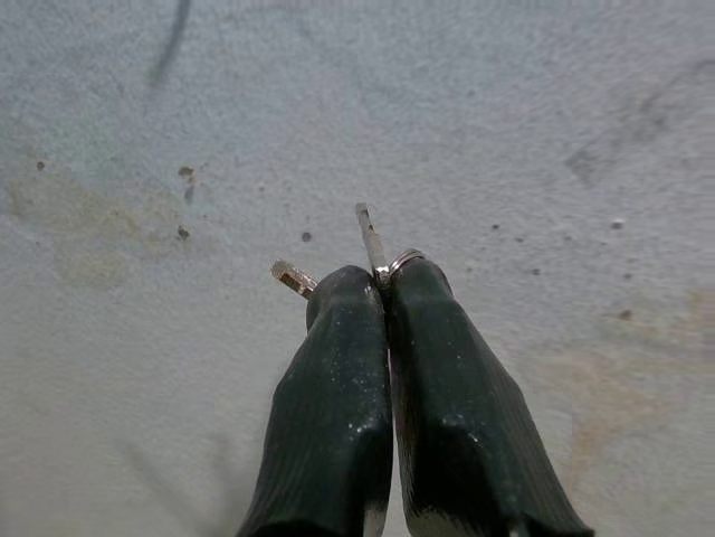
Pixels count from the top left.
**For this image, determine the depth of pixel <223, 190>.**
approximately 16.9 cm

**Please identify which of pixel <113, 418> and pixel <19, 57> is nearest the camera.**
pixel <19, 57>

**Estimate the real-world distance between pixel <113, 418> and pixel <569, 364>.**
approximately 22.4 cm

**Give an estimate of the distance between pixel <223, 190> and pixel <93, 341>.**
approximately 11.3 cm

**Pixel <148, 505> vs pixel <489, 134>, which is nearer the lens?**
pixel <489, 134>

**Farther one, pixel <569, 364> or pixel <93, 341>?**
pixel <93, 341>

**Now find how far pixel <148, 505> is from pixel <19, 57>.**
approximately 23.7 cm

